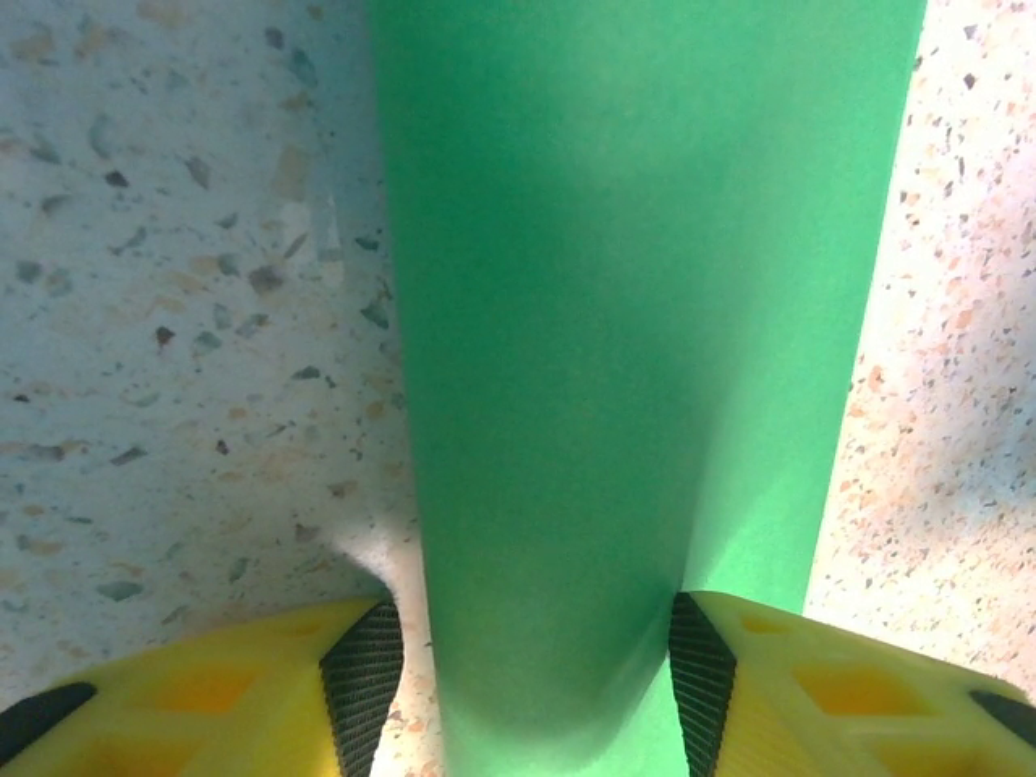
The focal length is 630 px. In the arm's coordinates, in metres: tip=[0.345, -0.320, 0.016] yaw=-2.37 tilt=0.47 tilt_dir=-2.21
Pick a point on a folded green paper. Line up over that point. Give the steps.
Folded green paper: at (630, 290)
Spot straight below the gripper: (520, 610)
Error right in the image ≈ 0.015 m
Error up in the image ≈ 0.047 m
Image right, in the arm's axes = (cos(yaw), sin(yaw)) = (cos(-2.37), sin(-2.37)) = (-0.717, -0.697)
Image up, in the arm's axes = (-sin(yaw), cos(yaw)) = (0.697, -0.717)
Move = error right × image right + error up × image up = 0.015 × (-0.717, -0.697) + 0.047 × (0.697, -0.717) = (0.022, -0.044) m
New position = tip + move = (0.345, -0.320) + (0.022, -0.044) = (0.367, -0.364) m
Length of the move = √(0.022² + (-0.044)²) = 0.049 m
Lined up before the move (within 0.02 m)? 0.049 ≥ 0.02, so no
